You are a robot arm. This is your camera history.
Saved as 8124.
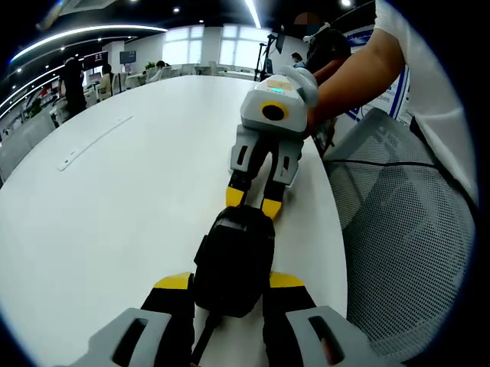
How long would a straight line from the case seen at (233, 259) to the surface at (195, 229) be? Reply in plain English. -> Going straight from the case seen at (233, 259) to the surface at (195, 229) covers 10.7 cm.
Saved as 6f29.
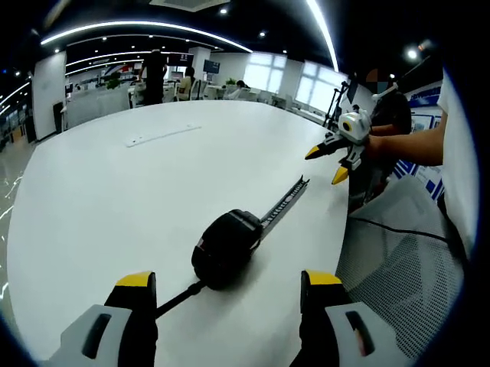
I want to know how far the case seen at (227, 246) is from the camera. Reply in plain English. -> The scene depth at the case seen at (227, 246) is 14.2 cm.
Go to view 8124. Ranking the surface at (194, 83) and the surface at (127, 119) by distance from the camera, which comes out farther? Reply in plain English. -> Between the surface at (194, 83) and the surface at (127, 119), the object deeper in the scene is the surface at (194, 83).
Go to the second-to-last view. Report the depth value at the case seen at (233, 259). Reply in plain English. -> The image puts the case seen at (233, 259) at a depth of 8.8 cm.
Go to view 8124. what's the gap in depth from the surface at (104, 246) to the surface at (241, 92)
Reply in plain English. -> Relative to the surface at (104, 246), the surface at (241, 92) is further back by 60.6 cm.
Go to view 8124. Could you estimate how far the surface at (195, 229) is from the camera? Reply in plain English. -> The surface at (195, 229) has a depth from the camera of 18.5 cm.
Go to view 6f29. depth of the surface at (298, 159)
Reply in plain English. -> The surface at (298, 159) lies at roughly 50.5 cm from the camera.
